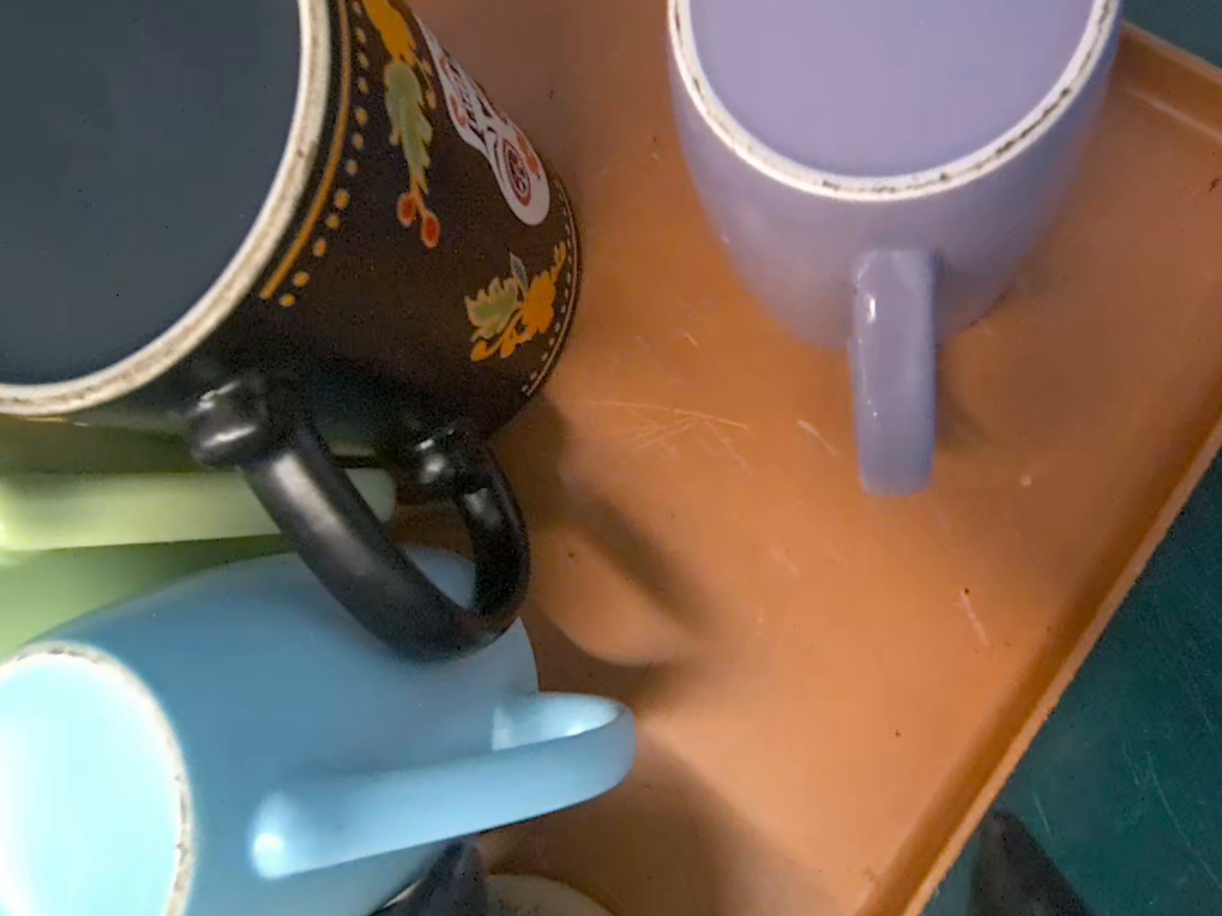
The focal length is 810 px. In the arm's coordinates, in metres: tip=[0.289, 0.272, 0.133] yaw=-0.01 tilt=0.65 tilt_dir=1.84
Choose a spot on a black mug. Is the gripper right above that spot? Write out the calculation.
Black mug: pixel (197, 211)
Spot straight below the gripper: (782, 714)
Gap right in the picture: about -0.085 m
Gap up in the picture: about 0.089 m
Picture right, in the arm's axes = (cos(yaw), sin(yaw)) = (cos(-0.01), sin(-0.01)) = (1.000, -0.010)
Picture up, in the arm's axes = (-sin(yaw), cos(yaw)) = (0.010, 1.000)
Move = gap right * picture right + gap up * picture up = -0.085 * (1.000, -0.010) + 0.089 * (0.010, 1.000) = (-0.084, 0.090) m
New position = tip + move = (0.289, 0.272) + (-0.084, 0.090) = (0.205, 0.362) m
Length of the move = sqrt((-0.084)^2 + 0.090^2) = 0.123 m
Lined up (within 0.02 m)? 0.123 >= 0.02, so no
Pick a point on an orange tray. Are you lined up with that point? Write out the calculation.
Orange tray: pixel (837, 645)
Spot straight below the gripper: (782, 714)
Gap right in the picture: about 0.015 m
Gap up in the picture: about 0.017 m
Picture right, in the arm's axes = (cos(yaw), sin(yaw)) = (cos(-0.01), sin(-0.01)) = (1.000, -0.010)
Picture up, in the arm's axes = (-sin(yaw), cos(yaw)) = (0.010, 1.000)
Move = gap right * picture right + gap up * picture up = 0.015 * (1.000, -0.010) + 0.017 * (0.010, 1.000) = (0.015, 0.017) m
New position = tip + move = (0.289, 0.272) + (0.015, 0.017) = (0.304, 0.289) m
Length of the move = sqrt(0.015^2 + 0.017^2) = 0.023 m
Lined up (within 0.02 m)? 0.023 >= 0.02, so no
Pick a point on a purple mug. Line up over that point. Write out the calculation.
Purple mug: pixel (892, 1)
Spot straight below the gripper: (782, 714)
Gap right in the picture: about 0.029 m
Gap up in the picture: about 0.121 m
Picture right, in the arm's axes = (cos(yaw), sin(yaw)) = (cos(-0.01), sin(-0.01)) = (1.000, -0.010)
Picture up, in the arm's axes = (-sin(yaw), cos(yaw)) = (0.010, 1.000)
Move = gap right * picture right + gap up * picture up = 0.029 * (1.000, -0.010) + 0.121 * (0.010, 1.000) = (0.030, 0.121) m
New position = tip + move = (0.289, 0.272) + (0.030, 0.121) = (0.319, 0.393) m
Length of the move = sqrt(0.030^2 + 0.121^2) = 0.125 m
Lined up already (within 0.02 m)? 0.125 >= 0.02, so no
